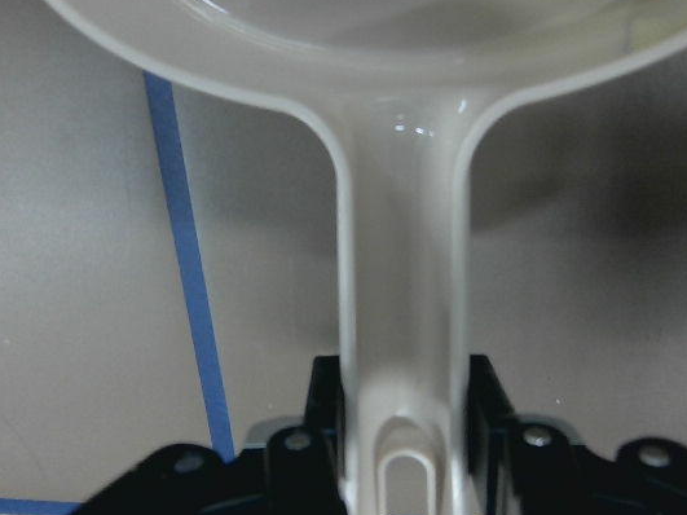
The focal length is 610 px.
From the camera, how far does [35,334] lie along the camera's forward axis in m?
0.258

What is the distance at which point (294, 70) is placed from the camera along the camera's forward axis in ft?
0.604

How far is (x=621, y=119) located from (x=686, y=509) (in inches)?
5.39

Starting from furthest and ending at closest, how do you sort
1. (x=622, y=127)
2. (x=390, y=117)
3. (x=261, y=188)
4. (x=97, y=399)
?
(x=97, y=399)
(x=261, y=188)
(x=622, y=127)
(x=390, y=117)

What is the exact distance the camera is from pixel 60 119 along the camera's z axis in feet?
0.728

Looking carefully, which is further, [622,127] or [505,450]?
[622,127]

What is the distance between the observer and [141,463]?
106 mm

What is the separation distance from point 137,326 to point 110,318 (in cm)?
1.2

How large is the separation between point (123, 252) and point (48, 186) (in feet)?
0.121

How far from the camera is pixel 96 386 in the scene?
26.3cm

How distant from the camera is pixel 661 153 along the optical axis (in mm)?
196

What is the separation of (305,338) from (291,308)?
1.4cm

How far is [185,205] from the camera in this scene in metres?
0.227

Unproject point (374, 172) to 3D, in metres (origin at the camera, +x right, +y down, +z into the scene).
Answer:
(0.008, -0.023, 0.162)

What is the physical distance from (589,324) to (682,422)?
56 mm

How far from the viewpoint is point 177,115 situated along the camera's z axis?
21.5 centimetres

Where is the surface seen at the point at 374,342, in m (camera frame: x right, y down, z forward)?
(0.009, 0.023, 0.166)

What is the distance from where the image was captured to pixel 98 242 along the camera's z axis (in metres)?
0.238

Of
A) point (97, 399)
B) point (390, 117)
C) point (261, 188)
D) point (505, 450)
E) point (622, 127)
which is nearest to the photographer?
point (505, 450)

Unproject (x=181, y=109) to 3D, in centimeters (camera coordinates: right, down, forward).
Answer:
(-5.7, -5.2, 21.4)

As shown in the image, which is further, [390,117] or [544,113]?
[544,113]

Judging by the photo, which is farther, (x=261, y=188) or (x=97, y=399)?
(x=97, y=399)

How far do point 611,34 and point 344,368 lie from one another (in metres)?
0.119
